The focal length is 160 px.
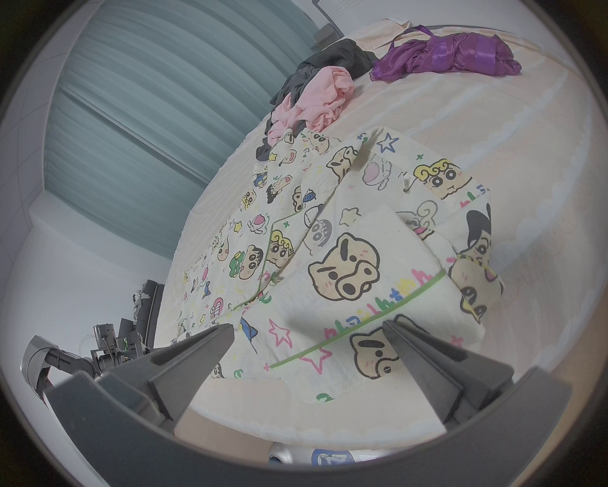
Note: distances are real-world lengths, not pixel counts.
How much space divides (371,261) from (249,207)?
287mm

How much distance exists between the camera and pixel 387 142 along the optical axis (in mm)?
150

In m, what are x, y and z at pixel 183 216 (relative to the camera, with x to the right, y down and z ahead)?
(-1.440, -0.325, 1.685)

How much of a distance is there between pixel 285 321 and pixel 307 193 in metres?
0.151

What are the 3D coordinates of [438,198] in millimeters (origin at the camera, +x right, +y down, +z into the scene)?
(106, -35, 104)

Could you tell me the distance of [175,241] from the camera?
1915 mm

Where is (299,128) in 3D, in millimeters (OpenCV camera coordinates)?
(-9, -245, 307)

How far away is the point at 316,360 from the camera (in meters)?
0.101

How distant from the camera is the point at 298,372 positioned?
0.107 meters

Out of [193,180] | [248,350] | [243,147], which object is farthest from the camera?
[193,180]

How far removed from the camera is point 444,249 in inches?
3.10

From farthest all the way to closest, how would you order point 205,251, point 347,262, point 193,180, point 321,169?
point 193,180
point 205,251
point 321,169
point 347,262

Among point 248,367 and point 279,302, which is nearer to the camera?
point 279,302

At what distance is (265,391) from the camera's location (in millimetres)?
129

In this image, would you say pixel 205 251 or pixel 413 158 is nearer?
pixel 413 158

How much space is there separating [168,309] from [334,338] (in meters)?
0.803

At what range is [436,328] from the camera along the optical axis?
72 millimetres

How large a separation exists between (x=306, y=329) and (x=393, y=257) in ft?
0.250

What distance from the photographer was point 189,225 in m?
0.969

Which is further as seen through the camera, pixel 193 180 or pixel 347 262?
pixel 193 180

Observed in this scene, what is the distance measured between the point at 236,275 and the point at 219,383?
0.171 meters

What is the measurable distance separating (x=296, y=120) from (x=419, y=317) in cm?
39.6

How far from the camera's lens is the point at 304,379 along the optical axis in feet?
0.341
